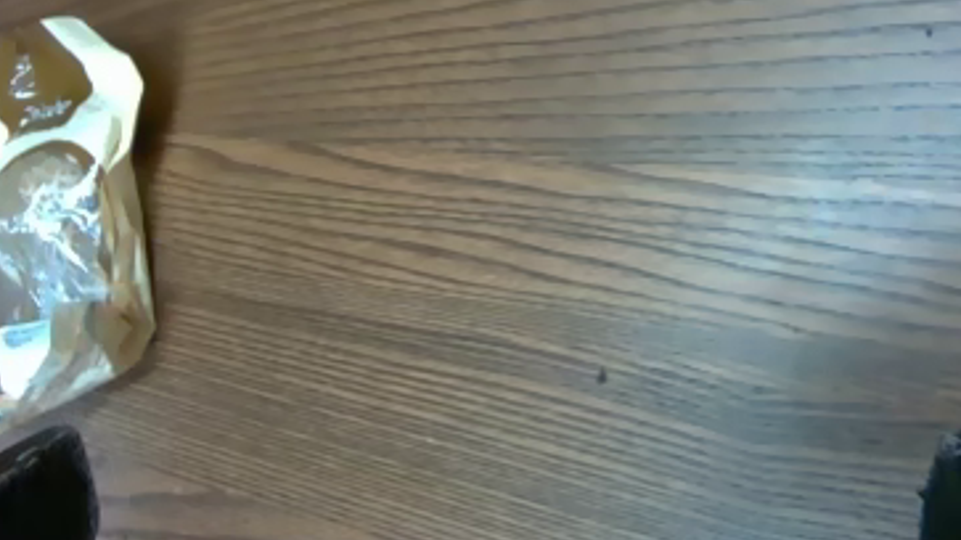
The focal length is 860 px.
Determine if the end effector, advanced 8 inches along its pointing direction, would still be short of the snack pouch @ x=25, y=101. (Y/N)
Y
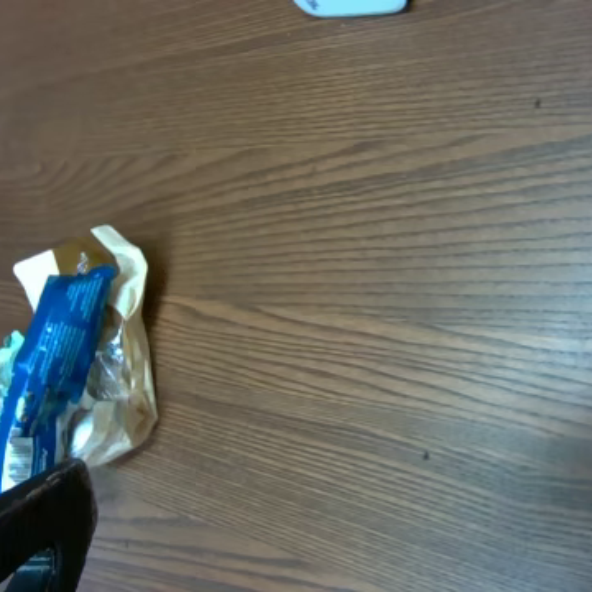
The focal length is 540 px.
Determine if the end effector, advanced 4 inches along its pointing direction, would still be short of the blue packet. (Y/N)
Y
